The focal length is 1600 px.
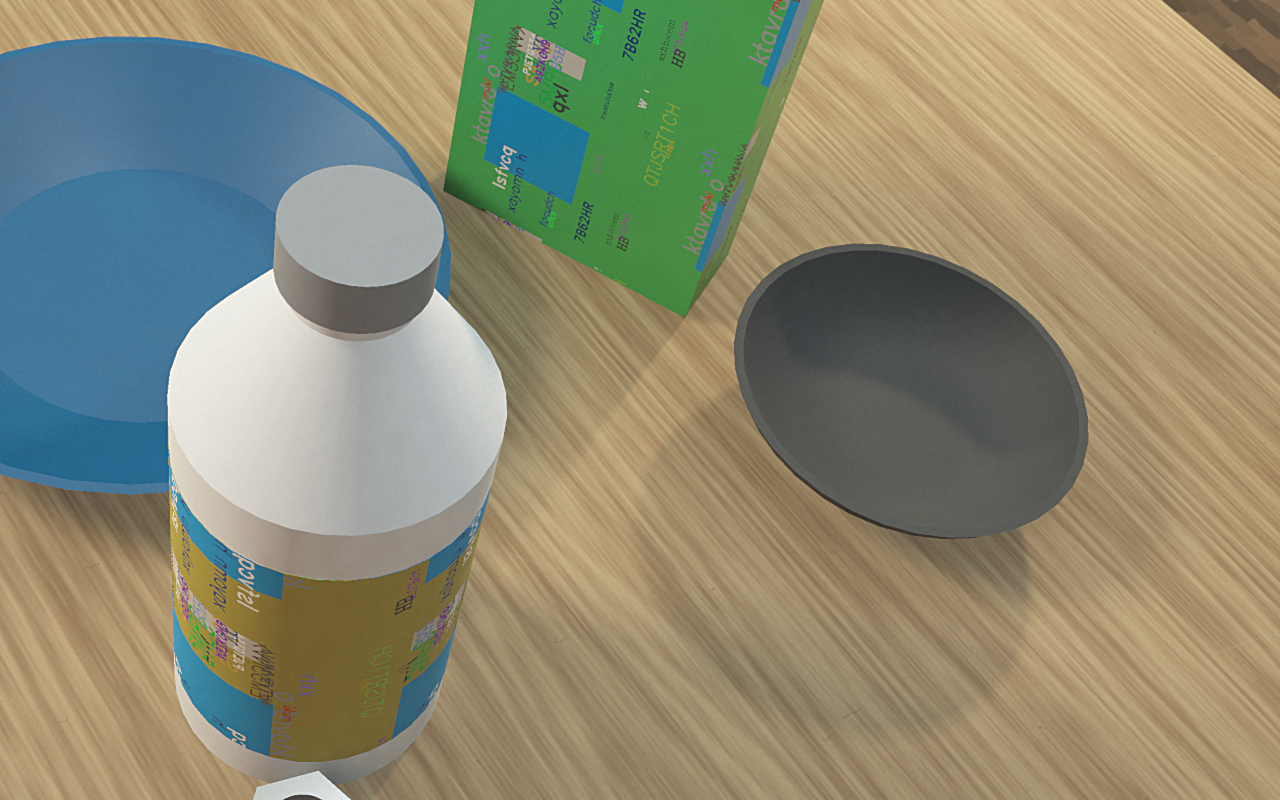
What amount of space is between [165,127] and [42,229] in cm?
5.4

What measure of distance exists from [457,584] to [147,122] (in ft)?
0.756

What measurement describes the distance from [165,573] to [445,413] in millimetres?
149

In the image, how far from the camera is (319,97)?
20.12 inches

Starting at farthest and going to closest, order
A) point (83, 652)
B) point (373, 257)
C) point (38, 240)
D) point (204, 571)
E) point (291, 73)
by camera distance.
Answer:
1. point (291, 73)
2. point (38, 240)
3. point (83, 652)
4. point (204, 571)
5. point (373, 257)

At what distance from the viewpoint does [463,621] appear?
434 millimetres

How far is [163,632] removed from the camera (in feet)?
1.355

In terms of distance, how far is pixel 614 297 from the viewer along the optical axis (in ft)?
1.700

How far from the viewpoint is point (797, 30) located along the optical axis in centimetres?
43.9

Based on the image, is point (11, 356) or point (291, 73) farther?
point (291, 73)

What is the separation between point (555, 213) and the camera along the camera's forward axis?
513 millimetres

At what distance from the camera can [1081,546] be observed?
1.629ft

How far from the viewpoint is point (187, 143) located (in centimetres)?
50.8

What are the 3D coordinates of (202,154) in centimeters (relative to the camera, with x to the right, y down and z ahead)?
(-13.9, -7.8, 50.8)

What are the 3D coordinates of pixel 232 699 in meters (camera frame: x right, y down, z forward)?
(-0.094, 0.069, 0.367)

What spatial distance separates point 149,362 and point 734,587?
18.0 centimetres

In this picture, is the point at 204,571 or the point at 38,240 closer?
the point at 204,571
